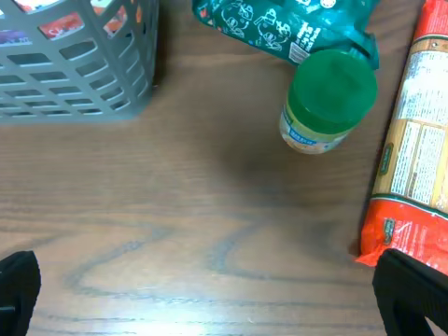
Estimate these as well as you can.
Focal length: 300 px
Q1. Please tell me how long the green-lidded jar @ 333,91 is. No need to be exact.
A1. 95 mm

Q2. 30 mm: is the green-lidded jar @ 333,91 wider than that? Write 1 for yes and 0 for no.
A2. 1

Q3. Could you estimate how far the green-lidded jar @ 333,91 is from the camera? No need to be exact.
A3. 237 mm

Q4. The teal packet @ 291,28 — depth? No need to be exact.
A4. 282 mm

